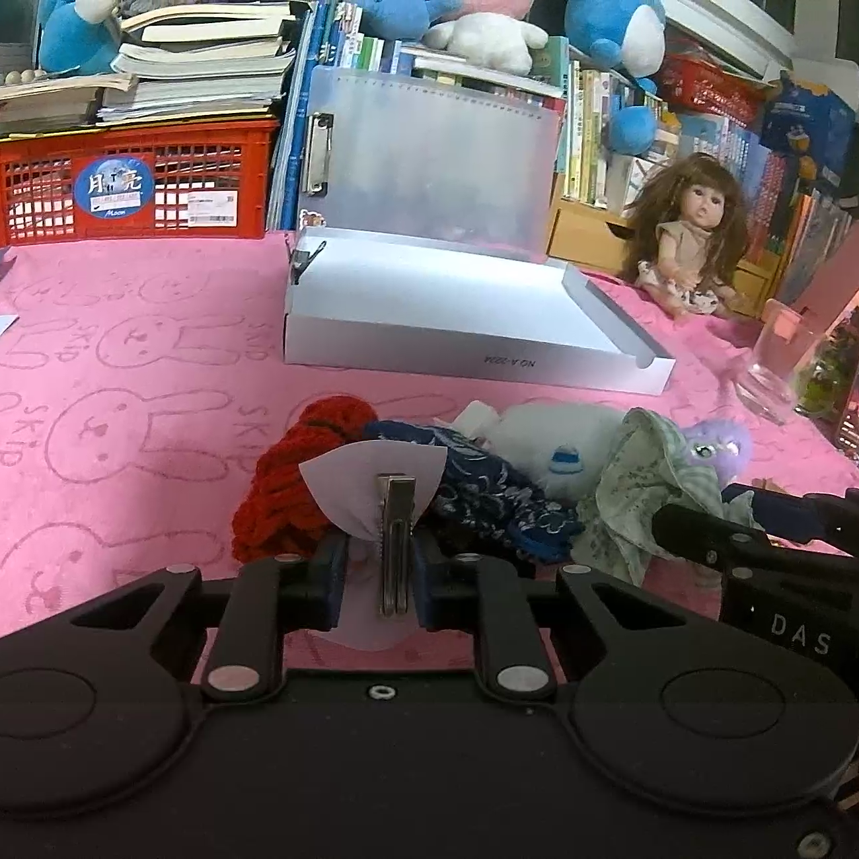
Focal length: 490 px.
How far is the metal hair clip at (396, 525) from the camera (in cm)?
14.5
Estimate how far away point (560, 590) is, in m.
0.090
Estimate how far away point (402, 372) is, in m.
0.324
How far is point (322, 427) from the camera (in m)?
0.199
